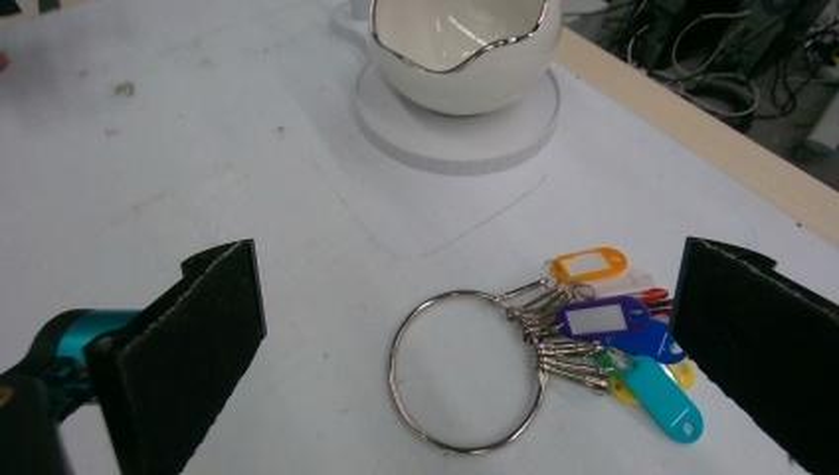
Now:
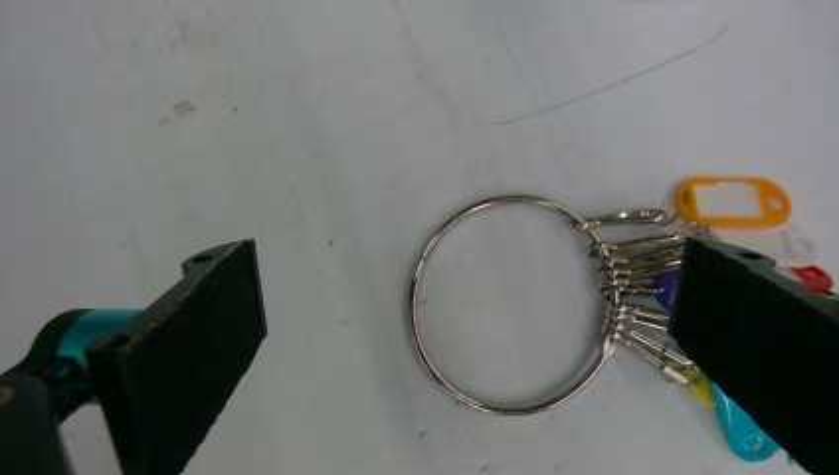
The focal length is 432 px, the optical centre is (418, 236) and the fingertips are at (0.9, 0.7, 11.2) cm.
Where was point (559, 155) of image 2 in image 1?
[469, 264]
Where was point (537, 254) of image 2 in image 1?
[473, 328]
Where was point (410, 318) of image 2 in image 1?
[393, 396]
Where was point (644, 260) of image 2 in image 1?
[543, 311]
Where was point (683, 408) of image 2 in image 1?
[620, 414]
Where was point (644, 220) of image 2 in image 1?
[536, 285]
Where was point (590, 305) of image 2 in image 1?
[522, 354]
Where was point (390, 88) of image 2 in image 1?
[350, 250]
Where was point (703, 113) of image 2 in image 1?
[549, 221]
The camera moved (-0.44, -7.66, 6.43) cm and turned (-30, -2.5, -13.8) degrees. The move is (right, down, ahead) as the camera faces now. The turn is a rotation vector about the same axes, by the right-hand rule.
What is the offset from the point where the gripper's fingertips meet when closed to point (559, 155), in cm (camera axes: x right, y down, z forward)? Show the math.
In image 1: (469, 264)
Lens distortion: small
Without the rotation = (469, 264) rotated by (30, 2.5, 13.8) degrees = (515, 41)
Shift in y = 41 - 155 = -114 px
Pixels from centre = 41 - 236 = -195 px
Depth = (focal length · move down - pixels from centre · move ahead) / shift = (432 · (-7.66) - (-195) · 6.43) / (-114) = (-3309.12 - (-1253.85)) / (-114) = -2055.27 / (-114) = 18.0 cm
Right of the camera = (x - centre x) · depth / focal length = (559 - 418) · 18.0 / 432 = 5.9 cm
Down from the camera = (y - centre y) · depth / focal length = (155 - 236) · 18.0 / 432 = -3.4 cm
Offset = (right, down, depth) - fingertips = (5.9, -3.4, 18.0) - (0.9, 0.7, 11.2) = (5.0, -4.1, 6.8) cm
Between the fingers? no
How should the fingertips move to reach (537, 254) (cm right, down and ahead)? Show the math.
In image 1: (473, 328)
Lens distortion: small
Without the rotation = (473, 328) rotated by (30, 2.5, 13.8) degrees = (498, 112)
Shift in y = 112 - 254 = -142 px
Pixels from centre = 112 - 236 = -124 px
Depth = (focal length · move down - pixels from centre · move ahead) / shift = (432 · (-7.66) - (-124) · 6.43) / (-142) = (-3309.12 - (-797.32)) / (-142) = -2511.8 / (-142) = 17.7 cm
Right of the camera = (x - centre x) · depth / focal length = (537 - 418) · 17.7 / 432 = 4.9 cm
Down from the camera = (y - centre y) · depth / focal length = (254 - 236) · 17.7 / 432 = 0.7 cm
Offset = (right, down, depth) - fingertips = (4.9, 0.7, 17.7) - (0.9, 0.7, 11.2) = (4.0, 0.0, 6.5) cm
Between the fingers? no
